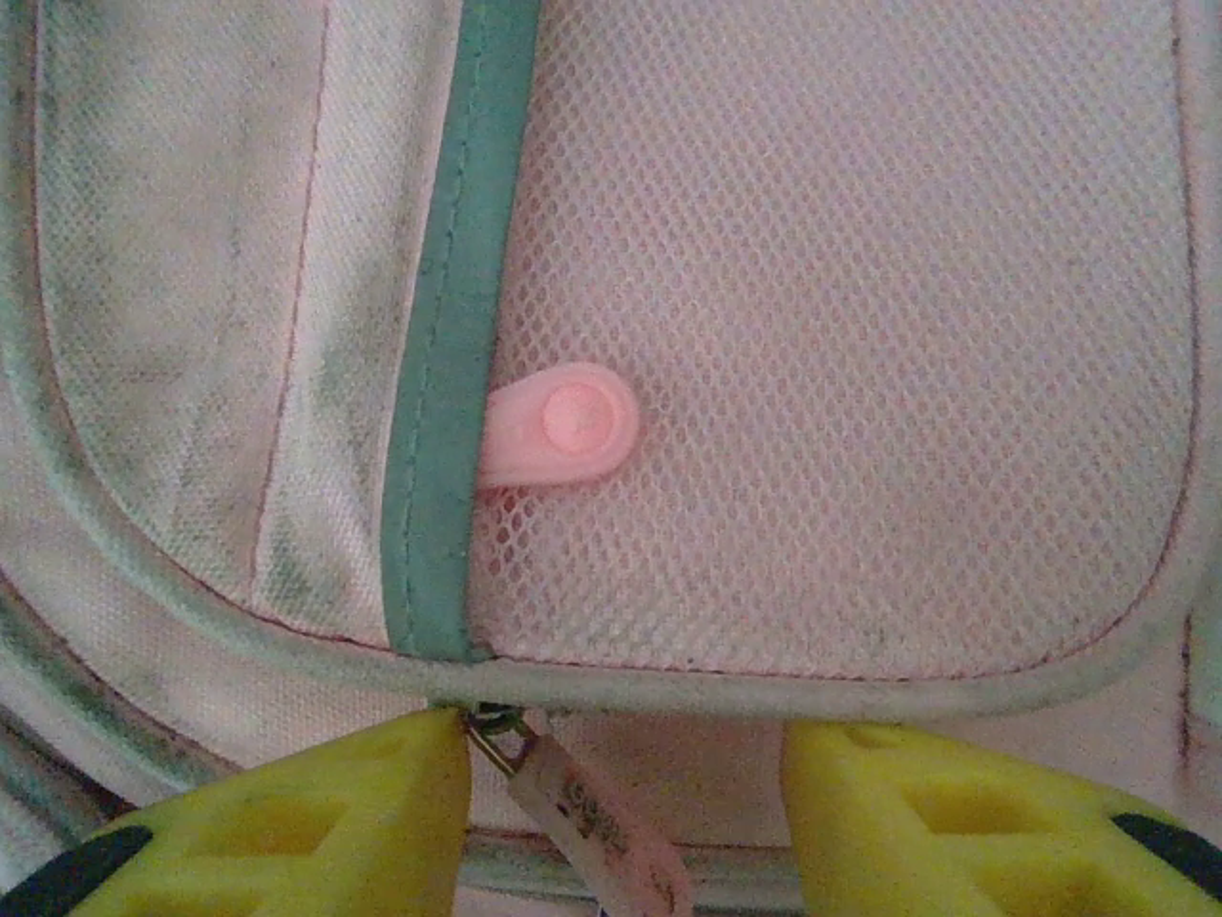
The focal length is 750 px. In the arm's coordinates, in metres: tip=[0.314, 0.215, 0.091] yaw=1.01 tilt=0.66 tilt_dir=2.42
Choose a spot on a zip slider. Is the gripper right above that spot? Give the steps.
Zip slider: pixel (617, 851)
Where the gripper would land: (610, 724)
Gap right in the image ≈ 0.000 m
Gap up in the image ≈ -0.014 m
Image right, in the arm's axes = (cos(yaw), sin(yaw)) = (cos(1.01), sin(1.01)) = (0.532, 0.847)
Image up, in the arm's axes = (-sin(yaw), cos(yaw)) = (-0.847, 0.532)
Move = gap right × image right + gap up × image up = 0.000 × (0.532, 0.847) + (-0.014) × (-0.847, 0.532) = (0.012, -0.007) m
Goal = tip + move = (0.314, 0.215) + (0.012, -0.007) = (0.326, 0.208) m
Distance to move = √(0.012² + (-0.007)²) = 0.014 m
Lined up (within 0.02 m)? 0.014 < 0.02, so yes
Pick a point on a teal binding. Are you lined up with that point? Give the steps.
Teal binding: pixel (478, 144)
Where the gripper would land: (610, 724)
Gap right in the image ≈ -0.018 m
Gap up in the image ≈ 0.069 m
Image right, in the arm's axes = (cos(yaw), sin(yaw)) = (cos(1.01), sin(1.01)) = (0.532, 0.847)
Image up, in the arm's axes = (-sin(yaw), cos(yaw)) = (-0.847, 0.532)
Move = gap right × image right + gap up × image up = -0.018 × (0.532, 0.847) + 0.069 × (-0.847, 0.532) = (-0.068, 0.021) m
Goal = tip + move = (0.314, 0.215) + (-0.068, 0.021) = (0.246, 0.236) m
Distance to move = √((-0.068)² + 0.021²) = 0.071 m
Lined up (within 0.02 m)? 0.071 ≥ 0.02, so no
